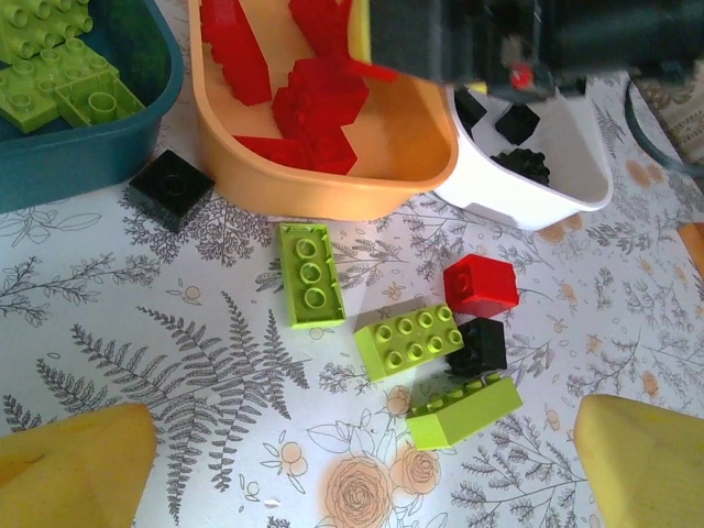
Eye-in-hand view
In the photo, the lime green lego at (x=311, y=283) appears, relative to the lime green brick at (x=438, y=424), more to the left.
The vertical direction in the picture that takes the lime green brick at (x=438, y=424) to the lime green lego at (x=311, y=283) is up.
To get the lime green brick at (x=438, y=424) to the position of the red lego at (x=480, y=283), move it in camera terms 0.038 m right, 0.073 m up and 0.054 m forward.
